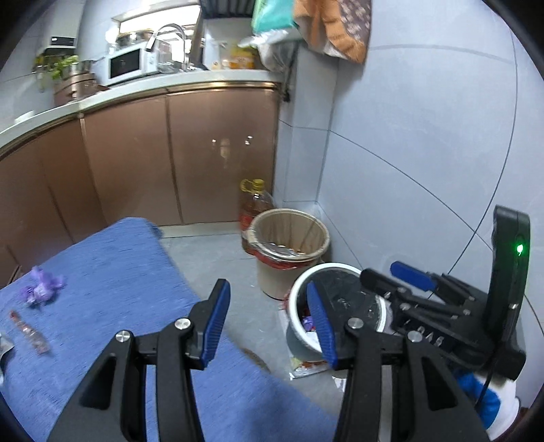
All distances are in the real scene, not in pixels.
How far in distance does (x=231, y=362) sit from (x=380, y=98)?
599 mm

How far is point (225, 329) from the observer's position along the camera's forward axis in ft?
2.25

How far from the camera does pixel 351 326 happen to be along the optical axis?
7.1 cm

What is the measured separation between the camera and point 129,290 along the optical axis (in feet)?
0.85

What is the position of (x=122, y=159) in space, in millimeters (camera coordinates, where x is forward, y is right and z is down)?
(720, -647, -309)

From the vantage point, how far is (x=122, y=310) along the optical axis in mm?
229

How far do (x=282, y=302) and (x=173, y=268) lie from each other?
573 millimetres

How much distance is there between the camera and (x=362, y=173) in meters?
0.53

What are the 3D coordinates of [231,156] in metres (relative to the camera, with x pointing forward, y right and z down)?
(0.840, -0.160, -0.306)

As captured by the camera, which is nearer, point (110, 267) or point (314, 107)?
point (110, 267)

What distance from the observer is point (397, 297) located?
13.1cm

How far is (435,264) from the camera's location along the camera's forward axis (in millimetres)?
304

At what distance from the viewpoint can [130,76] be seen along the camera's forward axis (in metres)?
0.82

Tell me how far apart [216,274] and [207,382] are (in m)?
0.72

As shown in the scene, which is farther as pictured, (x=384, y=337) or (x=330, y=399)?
(x=330, y=399)

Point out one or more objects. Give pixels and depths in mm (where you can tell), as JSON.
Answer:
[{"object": "brown cabinets", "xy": [153, 160], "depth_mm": 767}, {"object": "black liner", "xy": [346, 290], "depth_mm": 550}, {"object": "oil bottle", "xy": [255, 204], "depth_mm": 888}, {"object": "long red wrapper", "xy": [29, 332]}, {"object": "silvery scrap", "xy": [5, 347]}, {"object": "flat wrapper", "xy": [306, 367], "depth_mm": 559}]

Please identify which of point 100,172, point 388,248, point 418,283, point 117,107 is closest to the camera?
point 418,283

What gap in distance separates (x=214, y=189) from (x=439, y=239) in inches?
34.01
